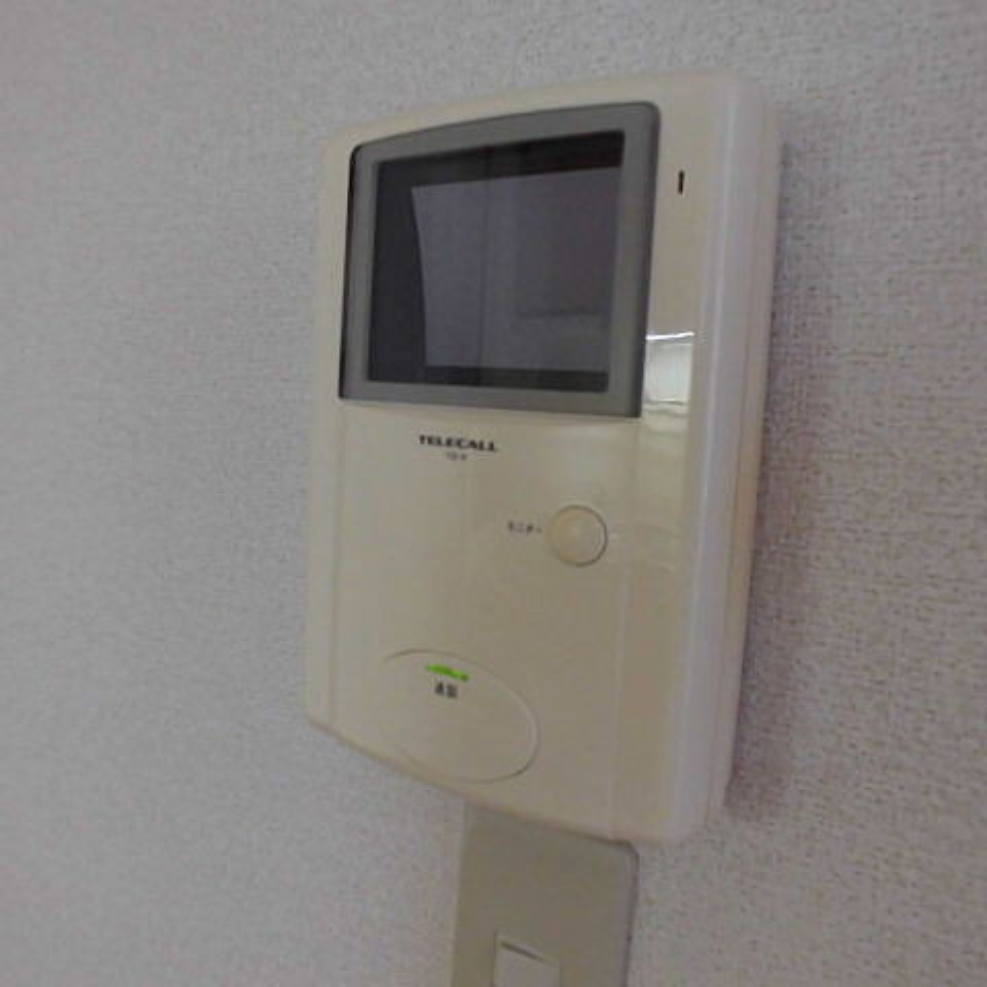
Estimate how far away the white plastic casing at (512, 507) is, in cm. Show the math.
Opposite edges: (593, 84), (550, 825)
True span ≈ 24.0 cm
Span in the image = sqrt((593 - 550)^2 + (825 - 84)^2) = 742 px
Focal length ≈ 990 px
Distance from the camera = focal length * true span / span in the image = 990 * 24.0 / 742 = 32.0 cm
